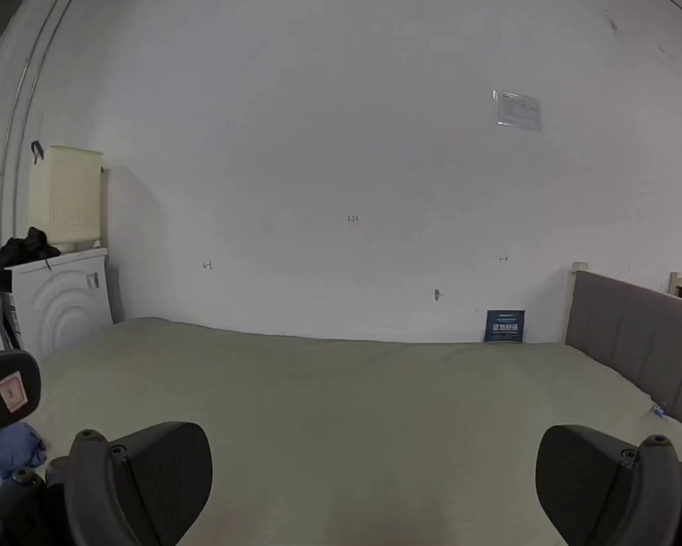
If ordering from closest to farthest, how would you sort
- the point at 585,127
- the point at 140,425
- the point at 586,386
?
the point at 140,425, the point at 586,386, the point at 585,127

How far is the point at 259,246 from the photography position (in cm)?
116.5

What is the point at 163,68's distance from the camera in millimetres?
1112

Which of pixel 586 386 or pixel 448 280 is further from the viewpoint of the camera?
pixel 448 280

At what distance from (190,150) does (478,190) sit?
124.8cm

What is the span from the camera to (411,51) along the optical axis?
96.2 cm

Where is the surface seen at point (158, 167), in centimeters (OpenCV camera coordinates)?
(-88.9, -50.2, 119.0)

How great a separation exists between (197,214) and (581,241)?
168.5cm

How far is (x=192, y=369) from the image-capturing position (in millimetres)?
804

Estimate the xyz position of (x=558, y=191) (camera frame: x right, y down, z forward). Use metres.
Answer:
(0.891, -0.354, 0.959)

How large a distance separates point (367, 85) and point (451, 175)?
495 millimetres

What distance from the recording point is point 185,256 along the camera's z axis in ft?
4.016

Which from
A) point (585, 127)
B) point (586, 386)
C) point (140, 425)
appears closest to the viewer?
point (140, 425)

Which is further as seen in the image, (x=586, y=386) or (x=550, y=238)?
(x=550, y=238)

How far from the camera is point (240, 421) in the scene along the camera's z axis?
58.0 cm

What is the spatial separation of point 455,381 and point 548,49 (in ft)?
4.899

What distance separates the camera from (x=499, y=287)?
105.3 cm

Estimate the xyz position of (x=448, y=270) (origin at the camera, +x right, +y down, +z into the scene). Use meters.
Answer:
(0.413, -0.011, 1.074)

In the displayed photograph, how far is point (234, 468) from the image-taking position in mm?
437

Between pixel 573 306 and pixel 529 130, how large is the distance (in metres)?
0.755

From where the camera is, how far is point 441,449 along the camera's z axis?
0.483 metres

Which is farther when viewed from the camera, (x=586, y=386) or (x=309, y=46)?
(x=309, y=46)

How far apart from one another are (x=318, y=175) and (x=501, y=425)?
101.6 centimetres
